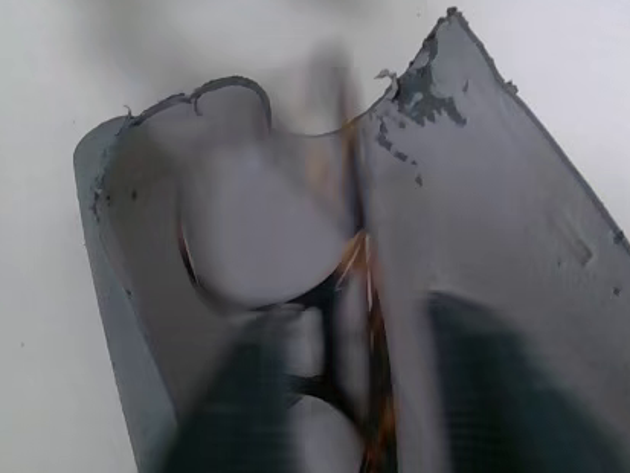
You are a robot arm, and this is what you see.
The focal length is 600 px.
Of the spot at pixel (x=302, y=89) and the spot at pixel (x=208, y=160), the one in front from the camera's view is the spot at pixel (x=208, y=160).
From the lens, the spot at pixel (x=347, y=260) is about 0.140 m away.
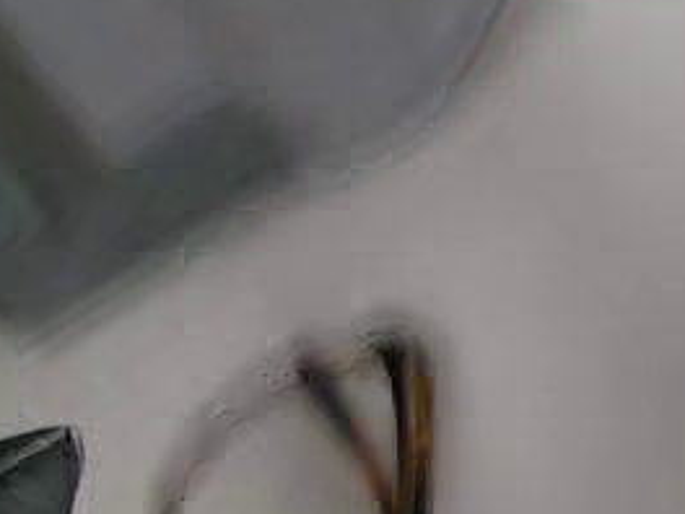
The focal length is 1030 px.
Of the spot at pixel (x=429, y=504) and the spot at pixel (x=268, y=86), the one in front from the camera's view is the spot at pixel (x=429, y=504).
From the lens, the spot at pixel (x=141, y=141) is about 0.182 m away.
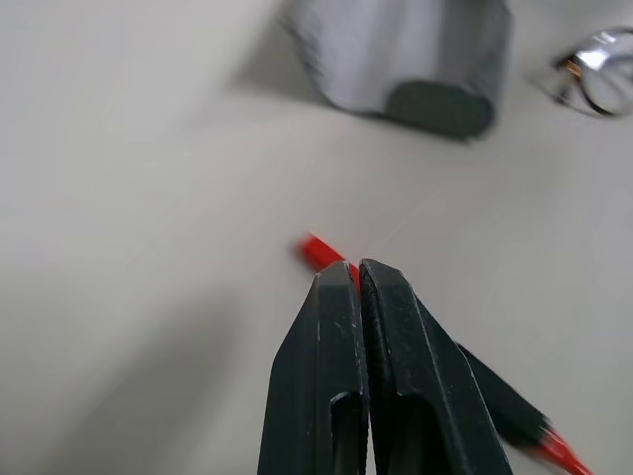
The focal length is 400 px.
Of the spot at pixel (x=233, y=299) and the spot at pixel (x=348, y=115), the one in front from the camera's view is the spot at pixel (x=233, y=299).
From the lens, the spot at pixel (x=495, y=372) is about 0.146 m away.
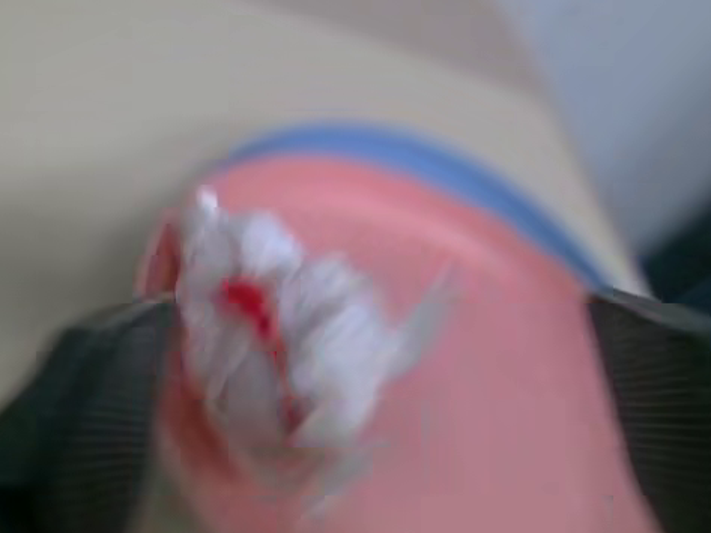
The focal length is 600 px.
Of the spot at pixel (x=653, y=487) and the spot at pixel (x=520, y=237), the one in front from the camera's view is the spot at pixel (x=653, y=487).
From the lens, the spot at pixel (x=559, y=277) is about 0.256 m away.
